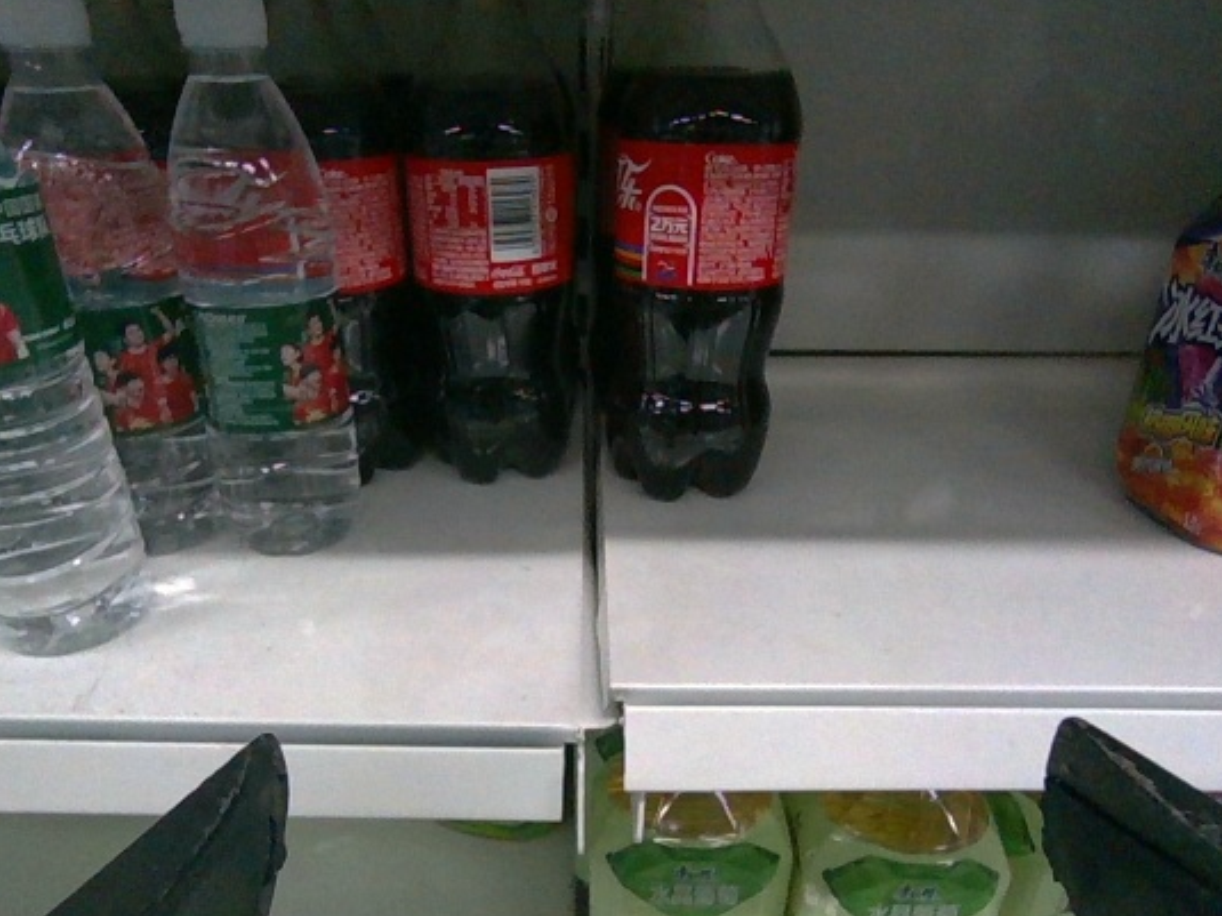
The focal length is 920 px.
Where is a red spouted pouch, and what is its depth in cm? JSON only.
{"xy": [1207, 430], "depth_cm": 39.1}
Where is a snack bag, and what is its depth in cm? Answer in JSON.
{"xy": [903, 869], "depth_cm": 39.9}
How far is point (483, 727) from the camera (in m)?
0.326
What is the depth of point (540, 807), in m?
0.331
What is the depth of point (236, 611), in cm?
38.4
